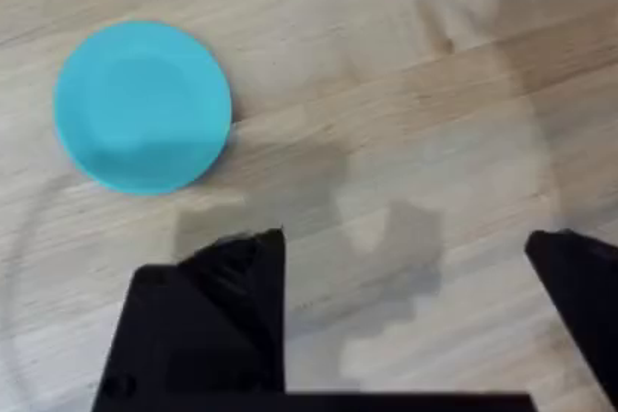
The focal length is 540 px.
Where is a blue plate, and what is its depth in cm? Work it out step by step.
Position in the image: (143, 89)
Opposite edges: (55, 108), (230, 108)
Size in the image = 230 - 55 = 175 px
Actual size ~ 11.4 cm
Depth = focal length * actual size / size in the image = 540 * 11.4 / 175 = 35.2 cm
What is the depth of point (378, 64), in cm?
39.2
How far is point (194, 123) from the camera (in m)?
0.367
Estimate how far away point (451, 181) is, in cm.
40.0
